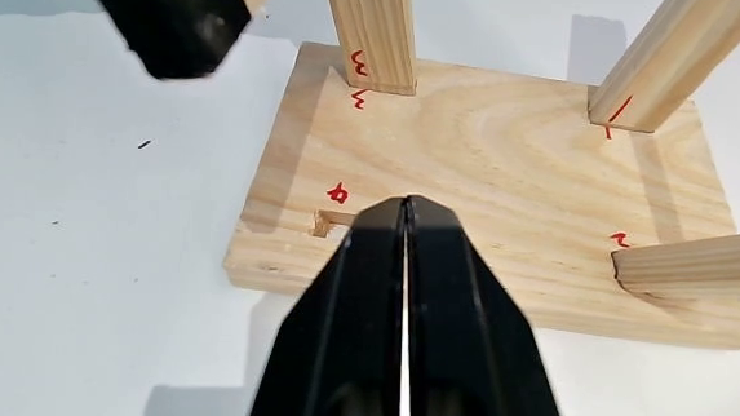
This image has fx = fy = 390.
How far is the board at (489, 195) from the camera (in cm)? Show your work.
Physical span ≈ 23.1 cm
Endpoints: (260, 163), (735, 231)
Span in pixels = √((735 − 260)² + (231 − 163)²) = 480 px
Distance = focal length × physical span / span in pixels = 390 × 23.1 / 480 = 18.8 cm
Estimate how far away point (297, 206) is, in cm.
17.7
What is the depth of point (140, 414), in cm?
15.2
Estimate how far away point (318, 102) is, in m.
0.20
